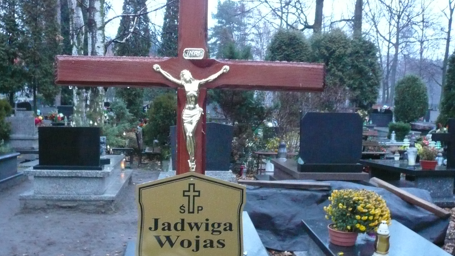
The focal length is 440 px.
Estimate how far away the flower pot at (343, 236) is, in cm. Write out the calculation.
Edges: (328, 230), (356, 240)
Real size: about 21.0 cm
Size in the image = sqrt((356 - 328)^2 + (240 - 230)^2) = 30 px
Depth = focal length * real size / size in the image = 440 * 21.0 / 30 = 308.0 cm
